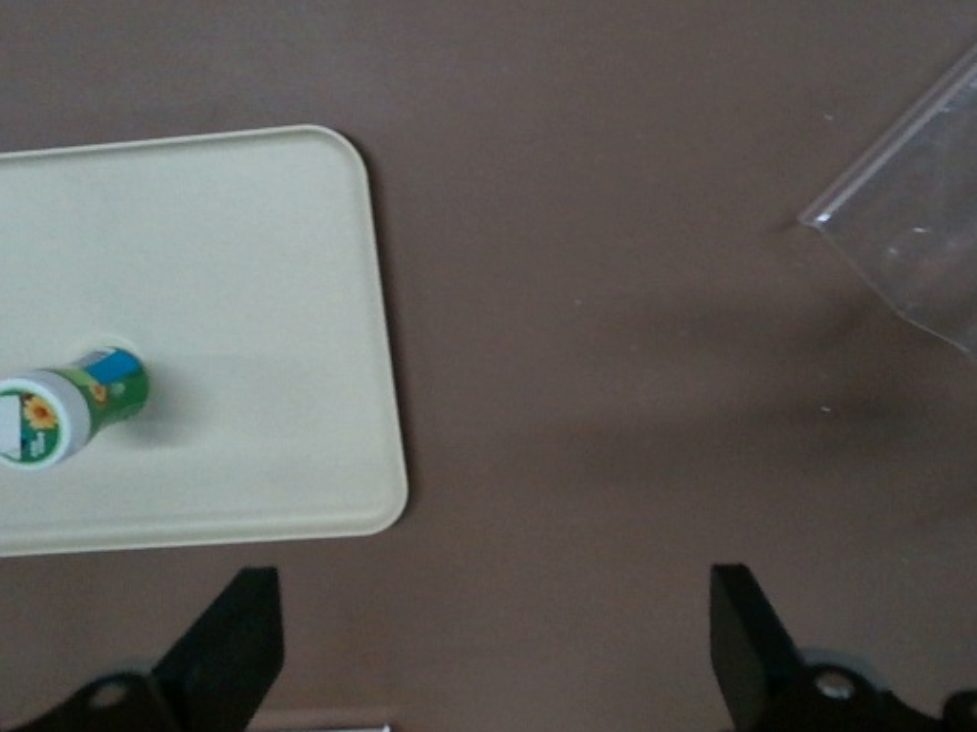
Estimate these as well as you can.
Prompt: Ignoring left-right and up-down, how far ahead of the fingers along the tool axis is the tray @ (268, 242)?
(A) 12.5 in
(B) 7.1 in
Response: A

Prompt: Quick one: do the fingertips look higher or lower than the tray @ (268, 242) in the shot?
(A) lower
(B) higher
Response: A

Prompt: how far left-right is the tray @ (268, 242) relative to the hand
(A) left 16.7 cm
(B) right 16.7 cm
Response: A

